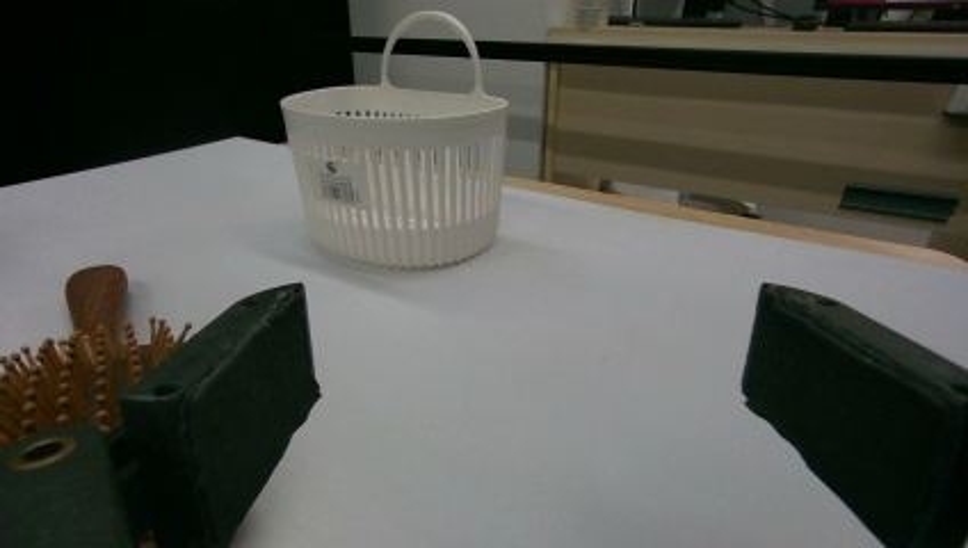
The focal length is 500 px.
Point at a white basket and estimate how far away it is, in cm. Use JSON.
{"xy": [398, 149], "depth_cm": 28.9}
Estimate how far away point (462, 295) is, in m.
0.305
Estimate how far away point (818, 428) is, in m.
0.078
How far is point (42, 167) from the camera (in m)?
1.185
